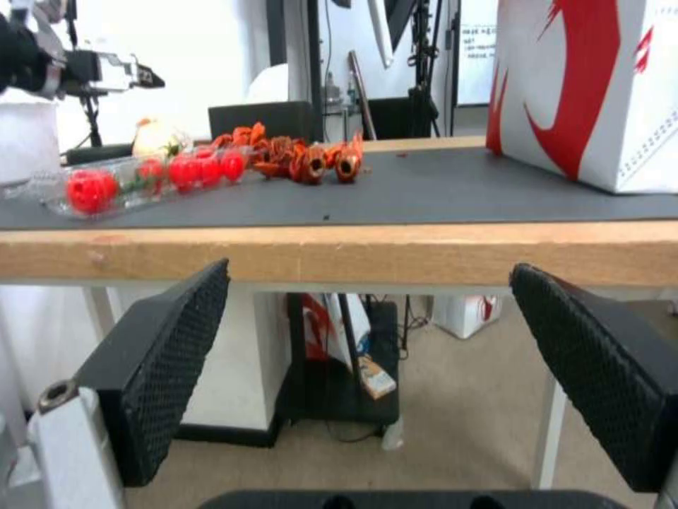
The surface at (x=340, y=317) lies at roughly 1239 millimeters from the camera.
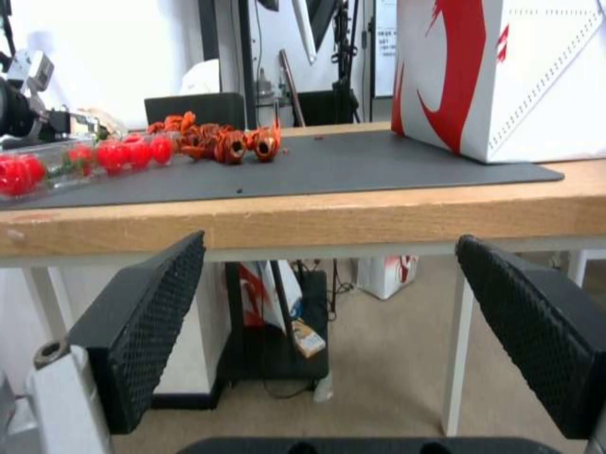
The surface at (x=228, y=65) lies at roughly 1207 millimeters from the camera.
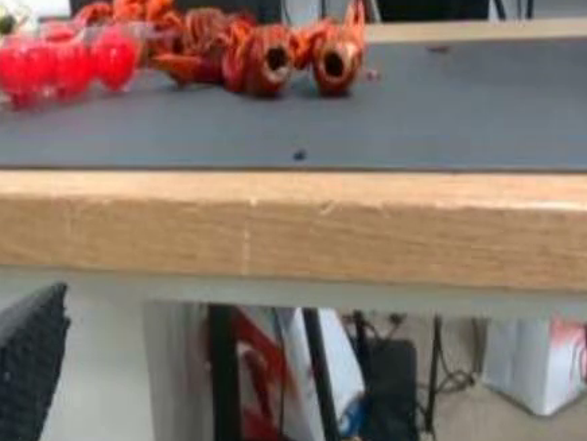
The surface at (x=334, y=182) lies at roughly 236 millimeters from the camera.
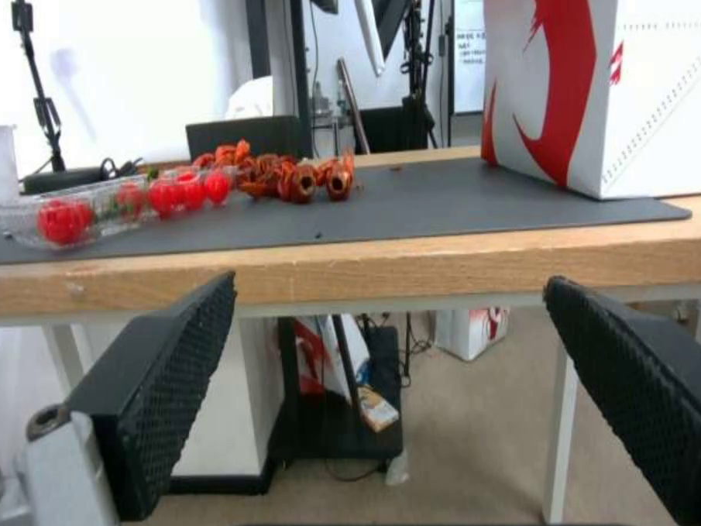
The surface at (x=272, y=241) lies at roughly 289 millimeters from the camera.
